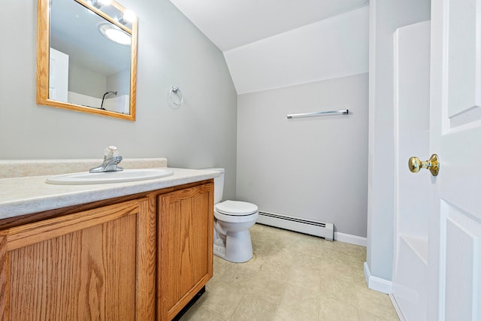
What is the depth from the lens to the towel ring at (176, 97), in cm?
159.0
